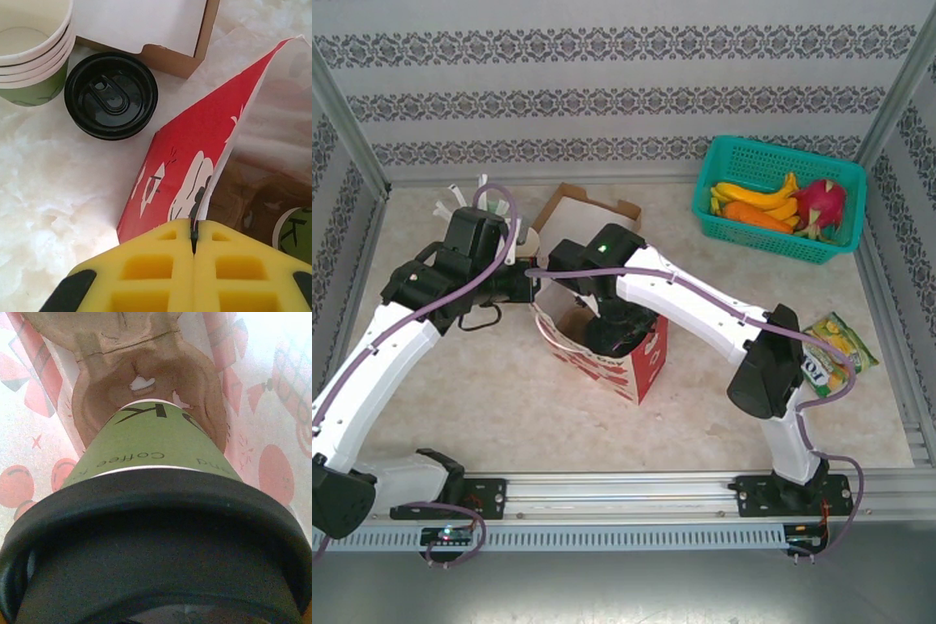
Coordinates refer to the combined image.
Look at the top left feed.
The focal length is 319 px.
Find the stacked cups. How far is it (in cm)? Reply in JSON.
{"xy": [4, 14], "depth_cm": 25.5}
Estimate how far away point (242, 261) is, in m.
0.07
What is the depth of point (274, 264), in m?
0.07
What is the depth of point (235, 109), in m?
0.11
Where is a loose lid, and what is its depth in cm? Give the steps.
Pixel: (110, 94)
Edges: (65, 96), (157, 96)
Size in the image = 157 − 65 = 92 px
Actual size ≈ 8.9 cm
Depth = focal length × actual size / size in the image = 319 × 8.9 / 92 = 30.9 cm
